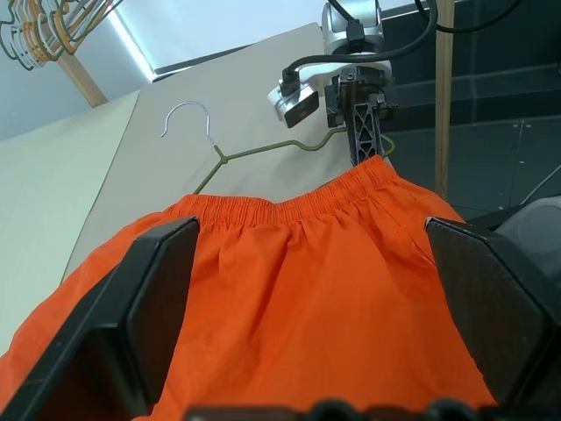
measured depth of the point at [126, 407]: 67 millimeters
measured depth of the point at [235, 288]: 269 millimeters
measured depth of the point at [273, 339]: 240 millimeters
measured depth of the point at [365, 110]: 320 millimeters
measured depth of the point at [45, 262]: 452 millimeters
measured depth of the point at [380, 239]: 264 millimeters
